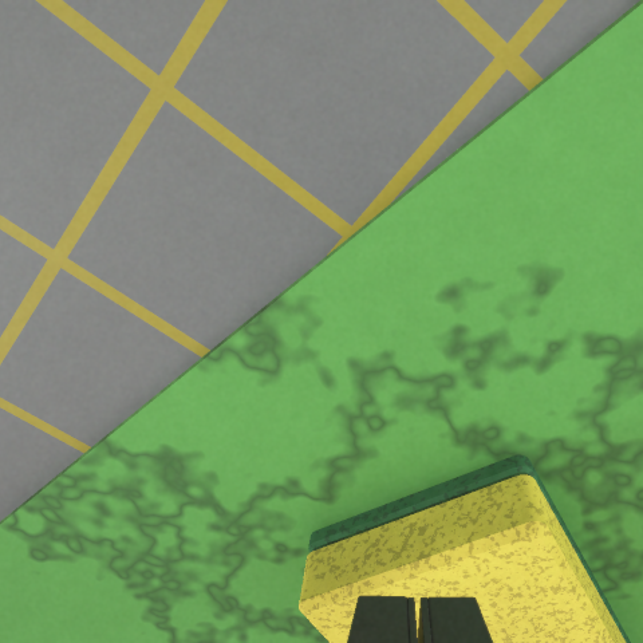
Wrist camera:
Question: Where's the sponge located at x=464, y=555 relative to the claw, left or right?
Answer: I'd say right.

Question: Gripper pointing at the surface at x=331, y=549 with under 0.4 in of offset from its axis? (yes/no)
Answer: No.

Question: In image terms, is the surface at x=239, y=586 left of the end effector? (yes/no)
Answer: Yes.

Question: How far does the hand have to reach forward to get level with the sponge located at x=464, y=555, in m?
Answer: Roughly 0.02 m ahead of the tips.

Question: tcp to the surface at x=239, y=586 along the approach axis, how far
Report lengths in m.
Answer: Roughly 0.05 m.

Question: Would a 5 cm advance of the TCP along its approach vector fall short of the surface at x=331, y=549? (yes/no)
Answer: No.

